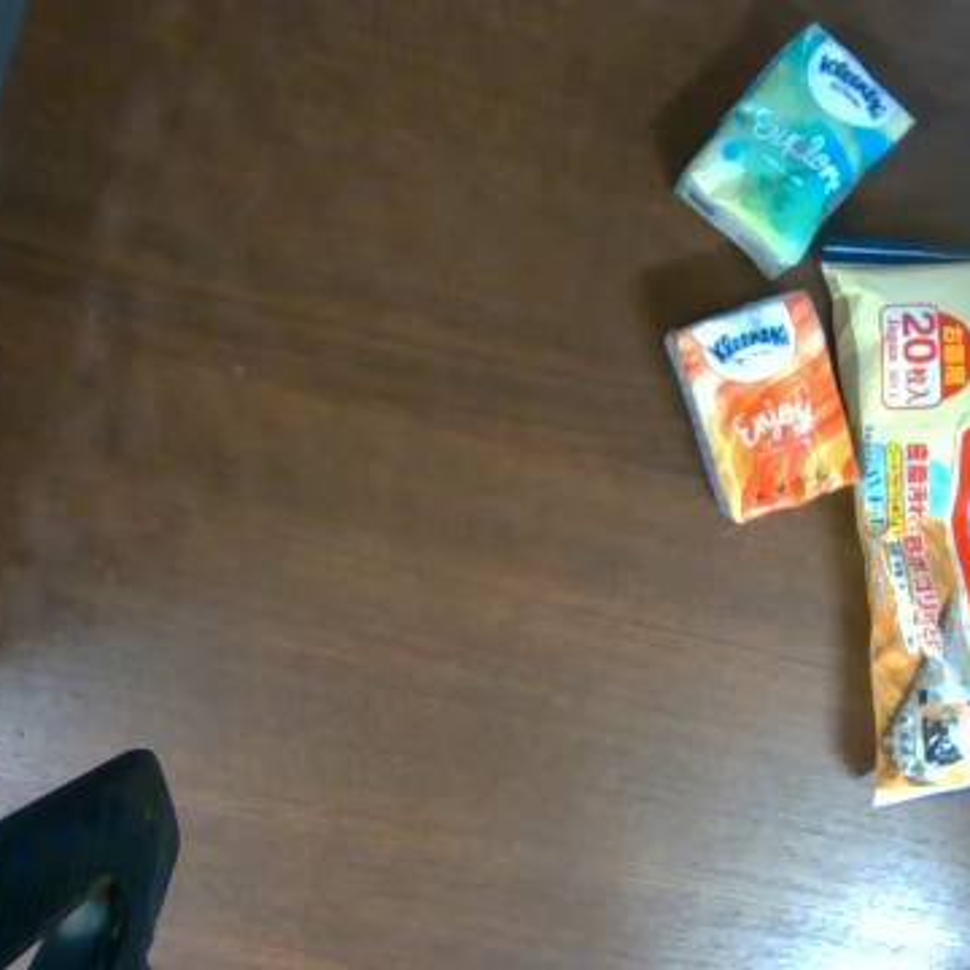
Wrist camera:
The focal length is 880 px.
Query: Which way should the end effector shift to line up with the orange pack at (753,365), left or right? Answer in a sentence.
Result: The orange pack at (753,365) lies to the gripper's right.
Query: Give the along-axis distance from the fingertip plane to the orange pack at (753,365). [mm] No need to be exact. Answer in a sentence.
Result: The orange pack at (753,365) lies ahead of the gripper tips, along the gripper axis, by 227 mm.
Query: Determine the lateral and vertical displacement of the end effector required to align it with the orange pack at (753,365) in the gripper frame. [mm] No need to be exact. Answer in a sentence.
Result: In the gripper's frame, pointing the fingers straight at the orange pack at (753,365) calls for a shift of 51 mm to the right and 26 mm down.
